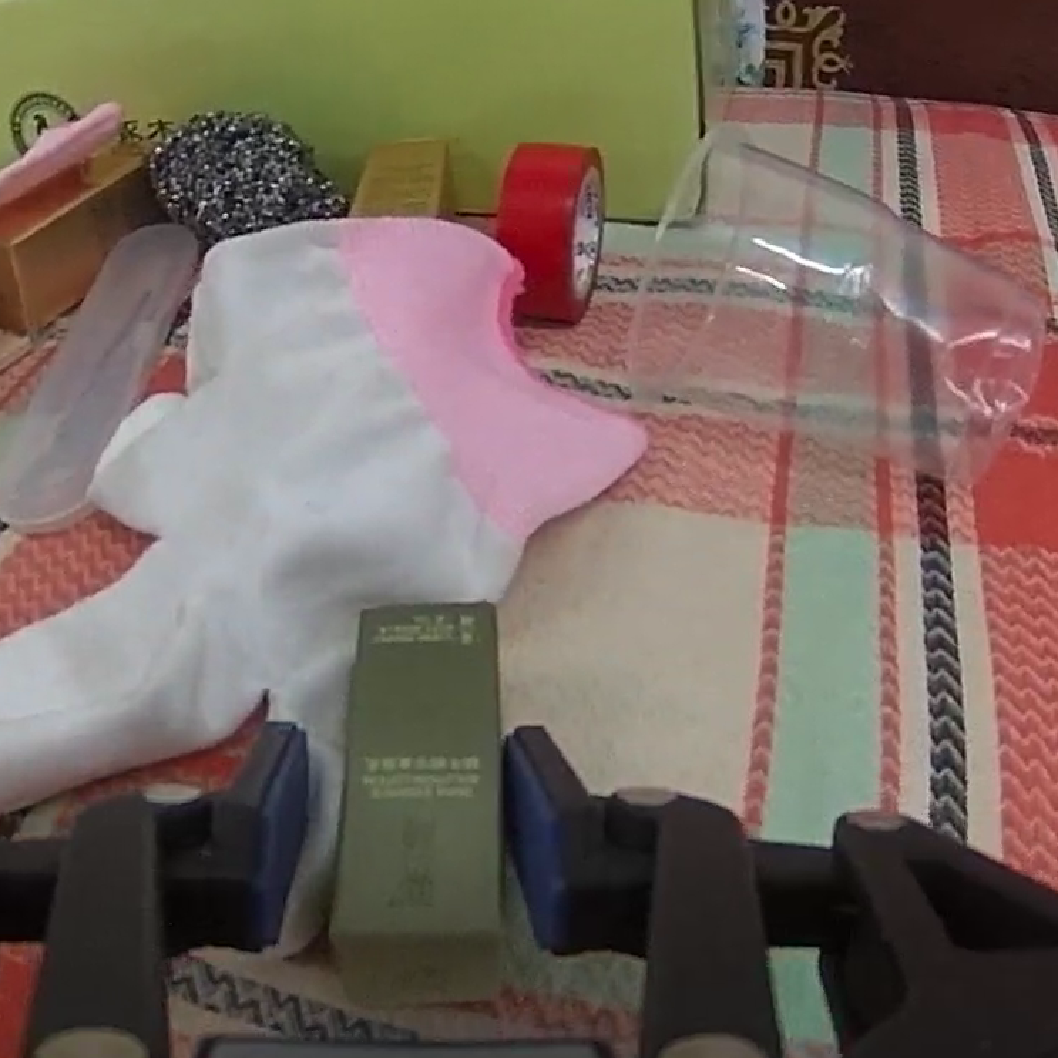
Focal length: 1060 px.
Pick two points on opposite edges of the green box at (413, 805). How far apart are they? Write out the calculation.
Actual size ≈ 1.9 cm
Opposite edges: (343, 807), (499, 804)
Size in the image = √((499 - 343)² + (807 - 804)²) = 156 px
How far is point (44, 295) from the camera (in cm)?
30.8
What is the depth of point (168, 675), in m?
0.16
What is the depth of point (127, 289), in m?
0.31
